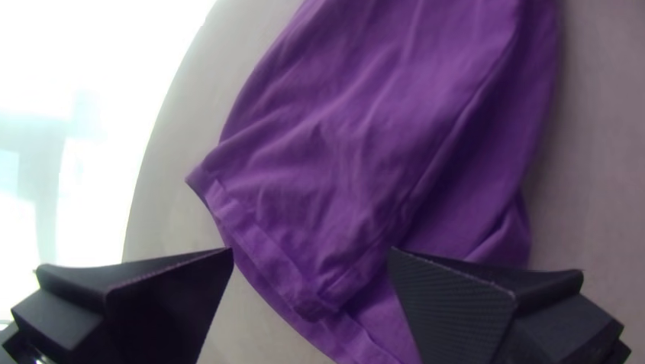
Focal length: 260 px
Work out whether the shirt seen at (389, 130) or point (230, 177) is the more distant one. Point (230, 177).
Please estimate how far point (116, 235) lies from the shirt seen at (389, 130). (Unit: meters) 0.572 m.
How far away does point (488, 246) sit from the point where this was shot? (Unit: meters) 0.104 m.
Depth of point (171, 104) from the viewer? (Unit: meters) 0.297 m.
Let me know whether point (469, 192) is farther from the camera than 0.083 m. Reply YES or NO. YES.
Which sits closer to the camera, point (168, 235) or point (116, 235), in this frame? Point (168, 235).
